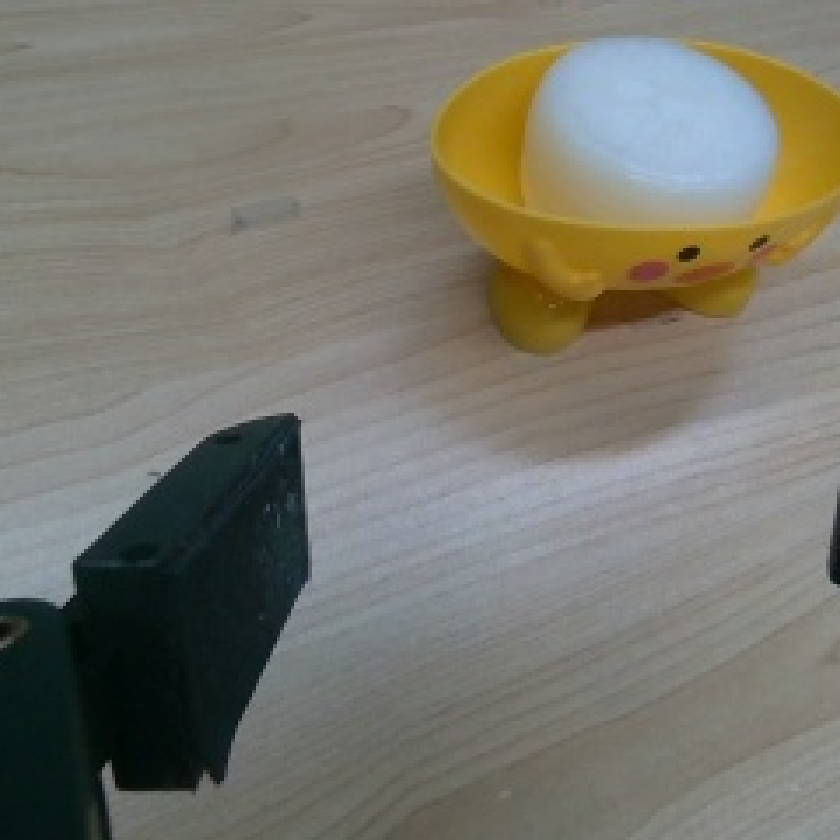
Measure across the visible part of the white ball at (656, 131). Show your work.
Physical size ≈ 6.3 cm
Edge pixels: (526, 131), (775, 131)
Size in the image = 775 − 526 = 249 px
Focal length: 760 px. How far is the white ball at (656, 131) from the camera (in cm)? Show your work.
Distance from the camera = focal length × physical size ÷ size in the image = 760 × 6.3 ÷ 249 = 19.2 cm
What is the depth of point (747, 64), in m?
0.225
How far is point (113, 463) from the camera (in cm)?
18.5
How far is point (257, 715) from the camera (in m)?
0.162
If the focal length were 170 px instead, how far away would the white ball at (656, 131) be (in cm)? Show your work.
Distance from the camera = focal length × physical size ÷ size in the image = 170 × 6.3 ÷ 249 = 4.3 cm
